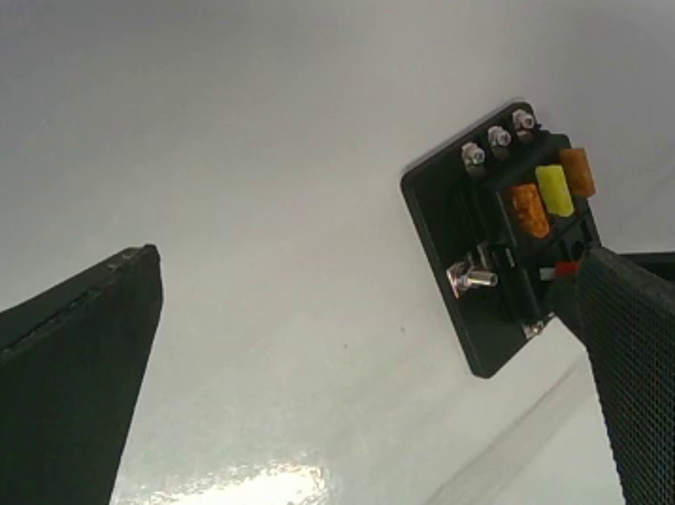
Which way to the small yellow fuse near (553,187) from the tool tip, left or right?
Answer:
Right.
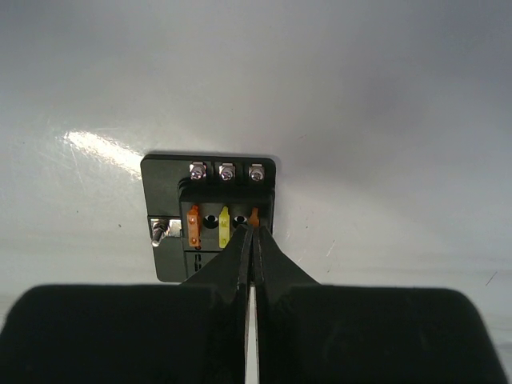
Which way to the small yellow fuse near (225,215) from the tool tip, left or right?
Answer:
Left.
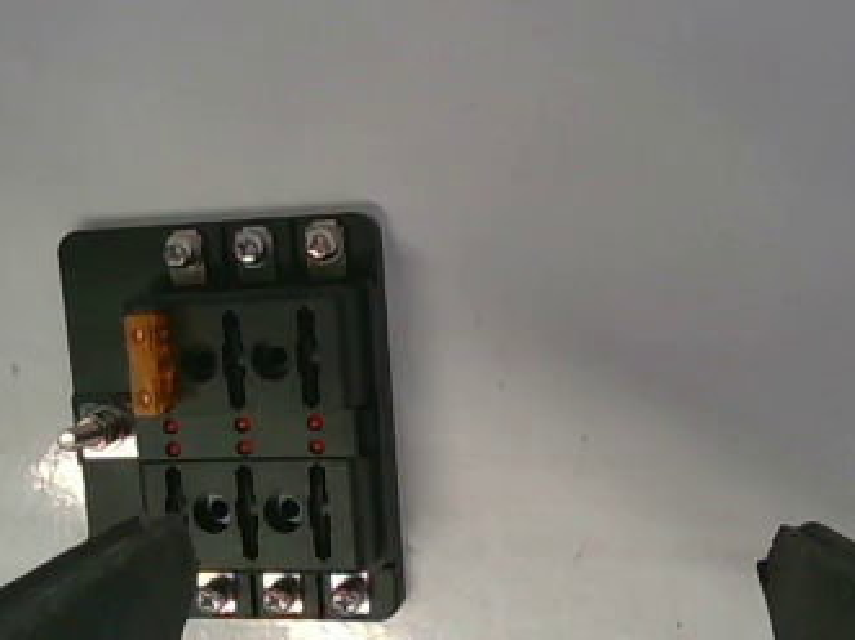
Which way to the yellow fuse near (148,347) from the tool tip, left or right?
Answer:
Left.
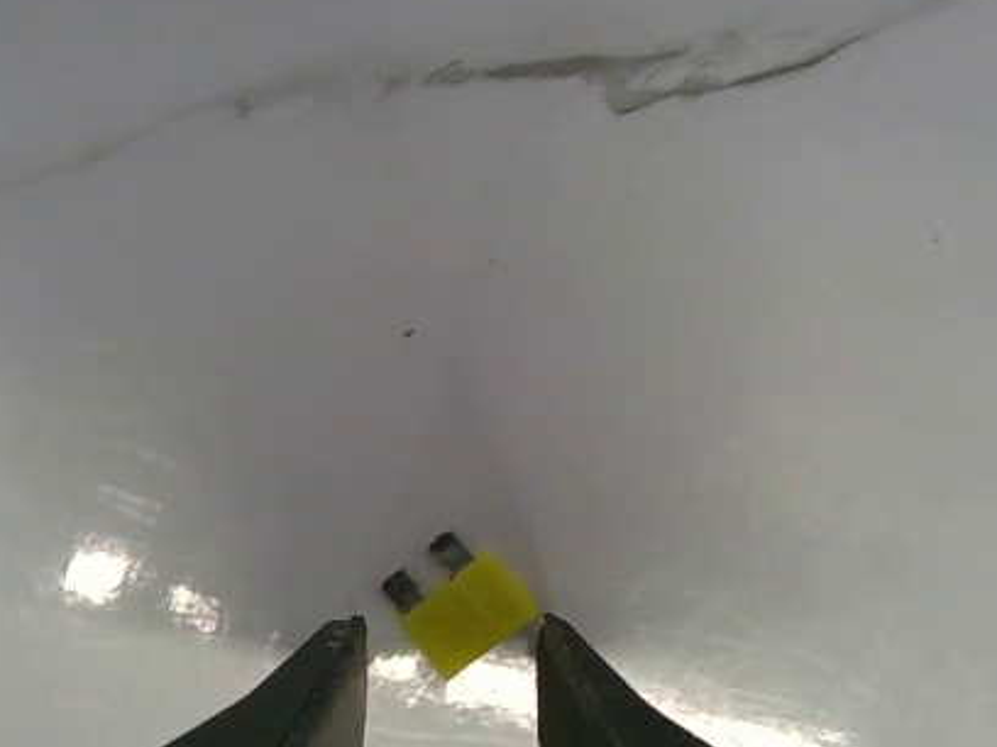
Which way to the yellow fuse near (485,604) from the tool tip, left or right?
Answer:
Right.
